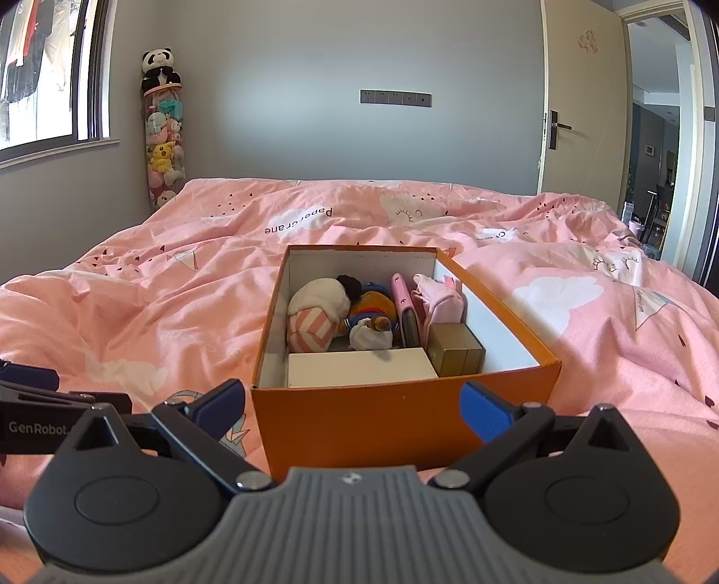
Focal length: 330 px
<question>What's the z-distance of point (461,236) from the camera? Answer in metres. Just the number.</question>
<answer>0.760</answer>
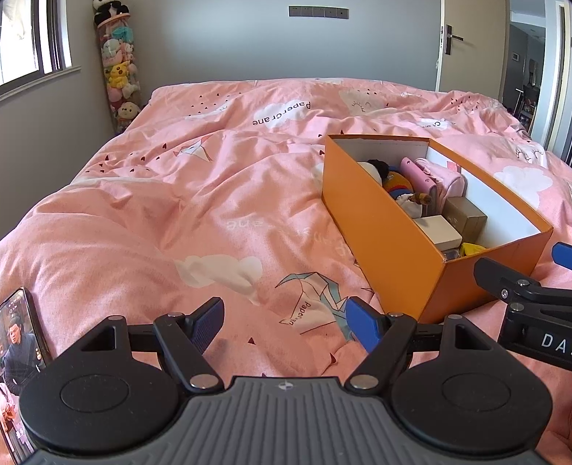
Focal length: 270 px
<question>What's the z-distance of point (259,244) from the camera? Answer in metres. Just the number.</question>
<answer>0.322</answer>
